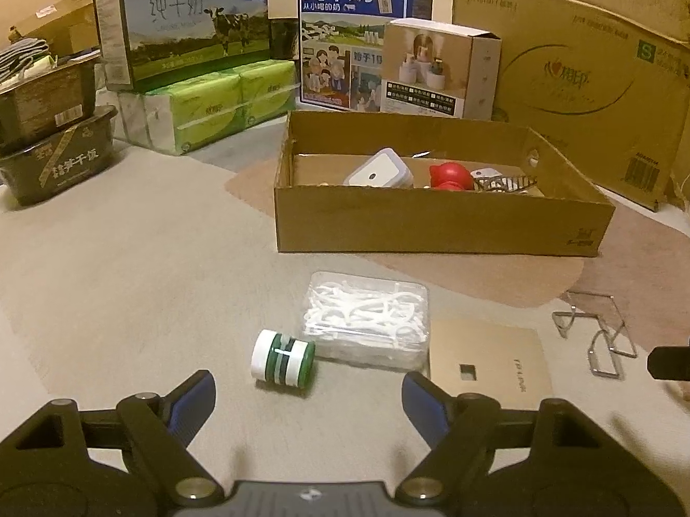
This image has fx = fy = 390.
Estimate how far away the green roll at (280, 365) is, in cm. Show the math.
Real size ≈ 3.0 cm
Opposite edges: (277, 385), (287, 334)
Apparent size = √((287 - 277)² + (385 - 334)²) = 52 px
Distance from the camera = focal length · real size / apparent size = 390 · 3.0 / 52 = 22.5 cm
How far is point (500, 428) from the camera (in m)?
0.08
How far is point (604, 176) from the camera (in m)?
0.45
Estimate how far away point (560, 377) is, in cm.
22.5
